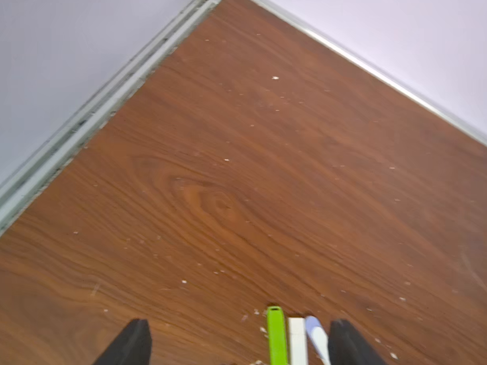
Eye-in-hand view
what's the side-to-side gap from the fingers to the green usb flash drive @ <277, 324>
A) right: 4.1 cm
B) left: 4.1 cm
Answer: A)
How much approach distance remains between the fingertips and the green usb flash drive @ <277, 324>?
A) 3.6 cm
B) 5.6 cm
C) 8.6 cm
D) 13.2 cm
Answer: D)
